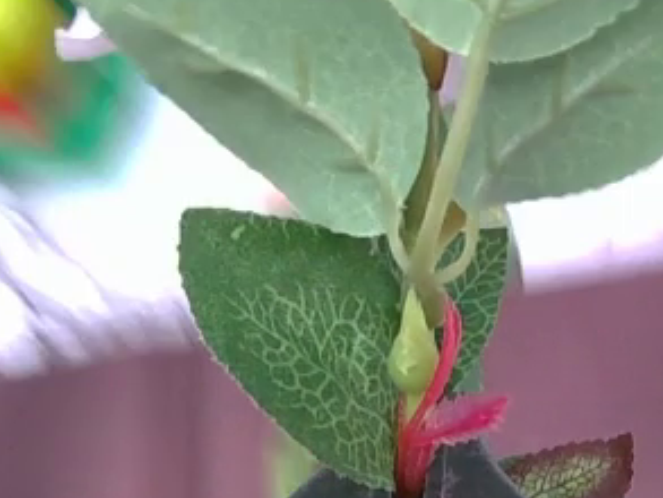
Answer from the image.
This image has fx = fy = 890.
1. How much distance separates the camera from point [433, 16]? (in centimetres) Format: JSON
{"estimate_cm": 9.2}
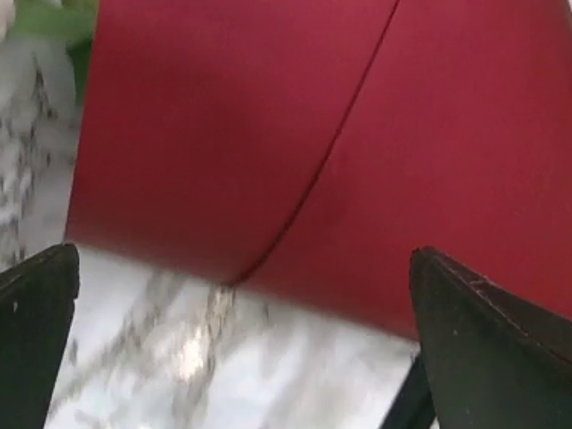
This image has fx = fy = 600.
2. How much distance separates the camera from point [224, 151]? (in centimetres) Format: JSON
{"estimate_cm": 15.9}
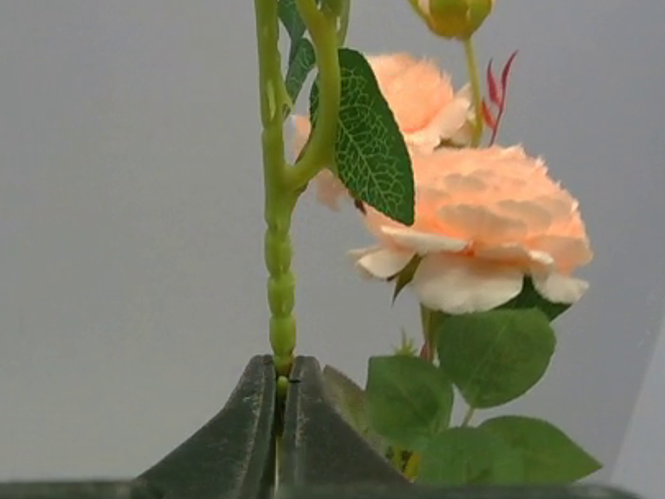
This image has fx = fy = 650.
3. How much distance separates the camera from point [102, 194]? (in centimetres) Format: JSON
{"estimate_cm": 48.1}
